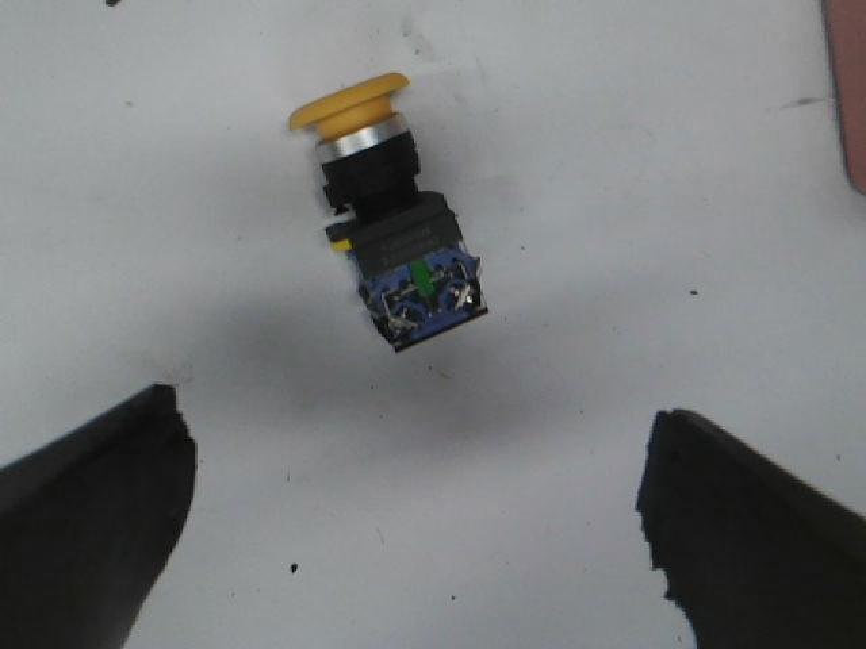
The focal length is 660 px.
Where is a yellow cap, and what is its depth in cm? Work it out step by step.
Pixel: (353, 108)
Edges: (344, 90), (359, 129)
Apparent size = √((359 - 344)² + (129 - 90)²) = 42 px
True size ≈ 1.1 cm
Distance from the camera = focal length · true size / apparent size = 660 · 1.1 / 42 = 17.3 cm
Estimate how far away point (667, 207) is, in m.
0.236
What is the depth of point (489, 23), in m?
0.216
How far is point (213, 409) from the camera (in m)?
0.215
